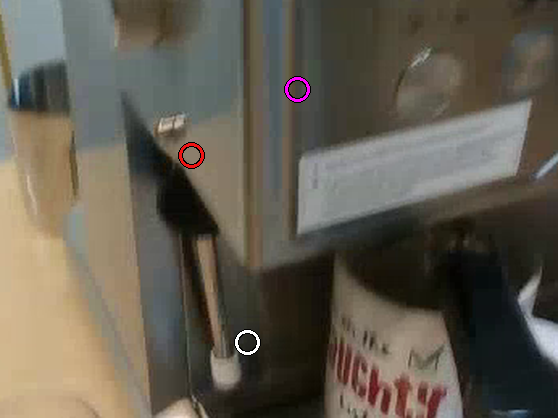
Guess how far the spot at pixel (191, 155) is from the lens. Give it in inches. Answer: 11.4
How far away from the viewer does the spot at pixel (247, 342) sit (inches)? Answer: 17.0
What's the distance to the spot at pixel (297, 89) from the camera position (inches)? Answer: 9.2
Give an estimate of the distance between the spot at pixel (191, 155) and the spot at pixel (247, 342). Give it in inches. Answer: 6.3
